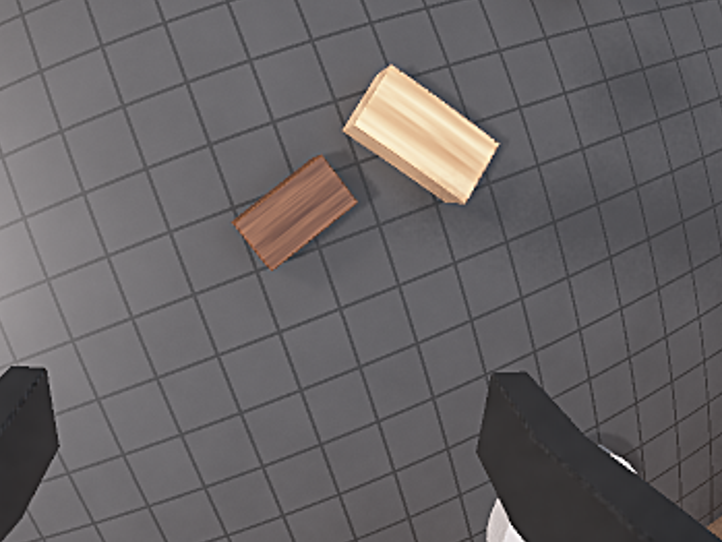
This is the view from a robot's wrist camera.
Work out how far the block @ (294, 212) is from the camera's viewpoint. (Unit: cm) Roughly is fine. Digits only.
Answer: 30
What distance separates the spot at pixel (253, 77) from the camera? (Unit: cm) Roughly is fine. Digits only.
Answer: 31
What's the distance between the block @ (294, 212) and the spot at pixel (708, 292)? (Unit: cm) Roughly is fine. Digits only.
Answer: 32
Check whether the distance from the camera to the spot at pixel (629, 166) is below 80 centimetres. Return a boolean.
Answer: True
Does the spot at pixel (203, 176) or the spot at pixel (625, 13) sit farther from the camera?
Answer: spot at pixel (625, 13)
Using depth, how far is the spot at pixel (629, 166) from the spot at pixel (625, 13)? (Unit: cm) Roughly is fine. Digits only.
Answer: 10
How far away does the spot at pixel (708, 292) sit from the point where this was shot? (Unit: cm) Roughly is fine. Digits only.
Answer: 41
Can you tell how far the spot at pixel (375, 470) is from the camera? (Unit: cm) Roughly is fine. Digits only.
Answer: 36
